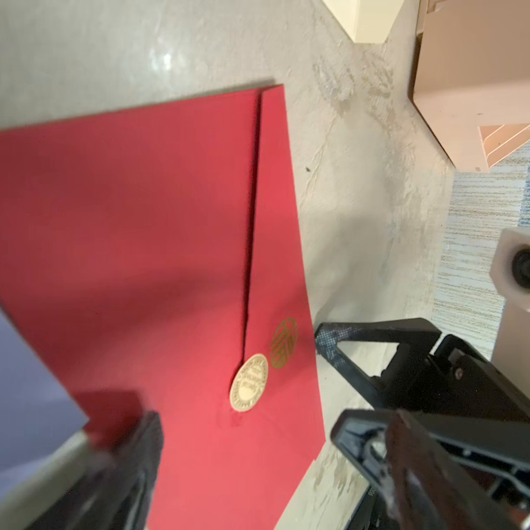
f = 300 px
What is the forward (approach-axis) distance from the jaw tips to the round gold seal (centimetres)? No need to be exact. Return JSON.
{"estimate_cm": 3}
gripper has to go right for the round gold seal? Return JSON.
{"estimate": false}
